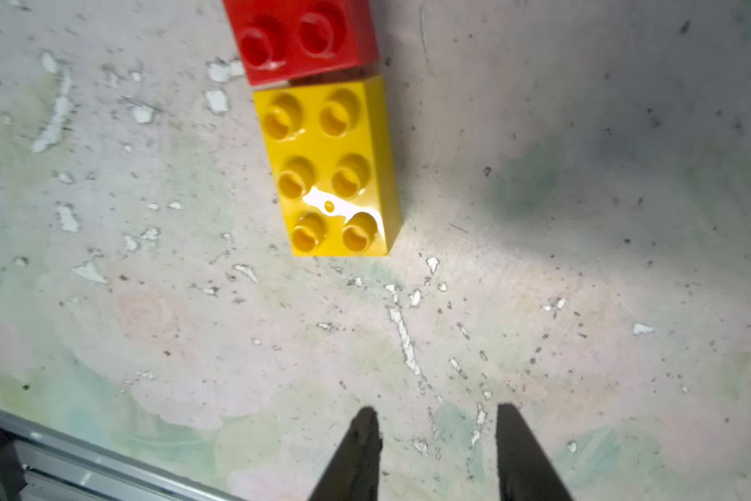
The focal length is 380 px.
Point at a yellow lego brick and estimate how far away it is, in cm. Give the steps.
Location: (325, 127)
Endpoints: (317, 84), (339, 255)
Span in the image = sqrt((339 - 317)**2 + (255 - 84)**2) = 172 px
Real span ~ 4.7 cm
Distance from the camera = focal length * real span / span in the image = 380 * 4.7 / 172 = 10.4 cm
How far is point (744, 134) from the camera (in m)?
0.10
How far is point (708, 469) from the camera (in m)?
0.15
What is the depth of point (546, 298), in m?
0.13
